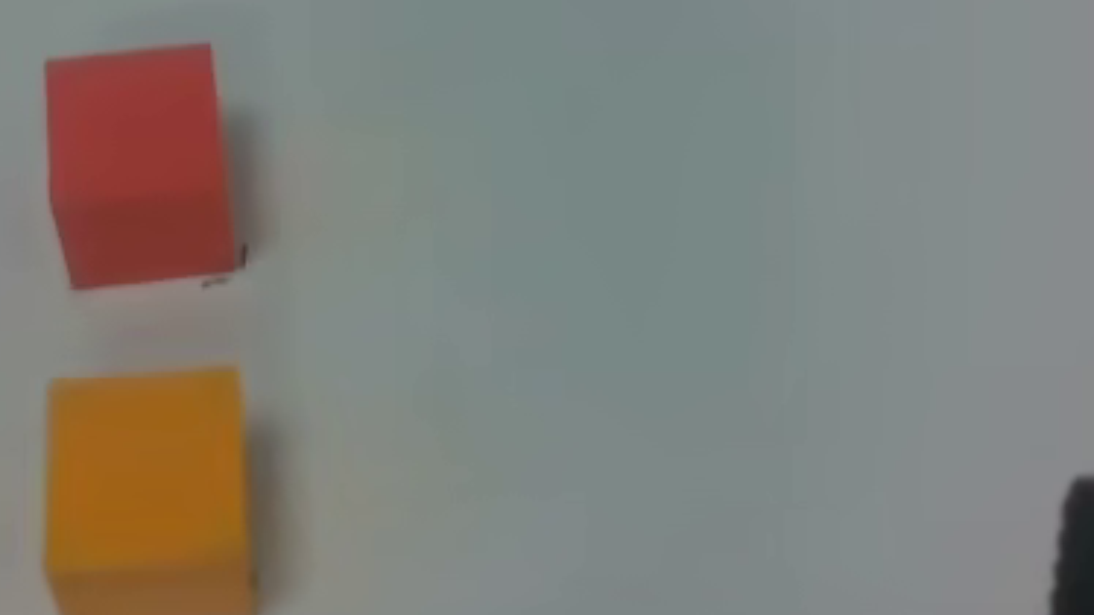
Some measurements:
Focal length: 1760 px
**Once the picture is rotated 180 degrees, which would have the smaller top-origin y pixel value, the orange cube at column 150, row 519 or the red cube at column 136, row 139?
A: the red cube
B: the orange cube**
B

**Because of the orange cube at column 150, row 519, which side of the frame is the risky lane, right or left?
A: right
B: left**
B

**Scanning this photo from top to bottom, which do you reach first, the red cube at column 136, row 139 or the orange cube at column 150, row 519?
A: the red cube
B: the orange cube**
A

